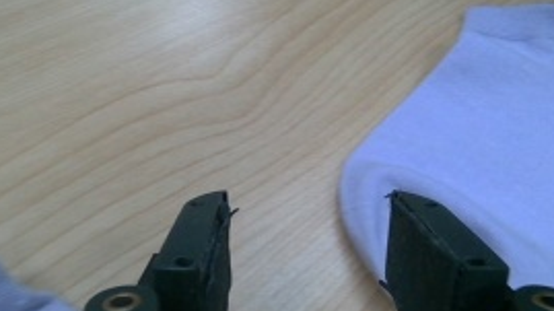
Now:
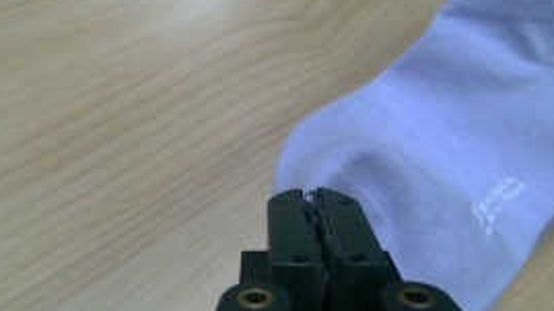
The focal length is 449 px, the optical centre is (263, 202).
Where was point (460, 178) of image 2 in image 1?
moved
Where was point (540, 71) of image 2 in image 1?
moved
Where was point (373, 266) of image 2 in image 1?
on the gripper
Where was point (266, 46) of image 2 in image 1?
[164, 117]
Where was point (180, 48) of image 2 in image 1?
[41, 125]
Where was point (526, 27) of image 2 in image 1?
moved
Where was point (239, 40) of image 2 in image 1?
[127, 110]
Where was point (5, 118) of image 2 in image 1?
out of view
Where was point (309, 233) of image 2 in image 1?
on the gripper
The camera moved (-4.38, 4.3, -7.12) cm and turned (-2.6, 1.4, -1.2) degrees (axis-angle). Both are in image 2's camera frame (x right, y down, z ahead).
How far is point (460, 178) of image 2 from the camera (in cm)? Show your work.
Match in image 1: it moved, so can't triangulate
Estimated depth: about 15.3 cm
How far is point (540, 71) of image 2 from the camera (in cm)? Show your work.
Match in image 1: it moved, so can't triangulate
Estimated depth: about 16.2 cm
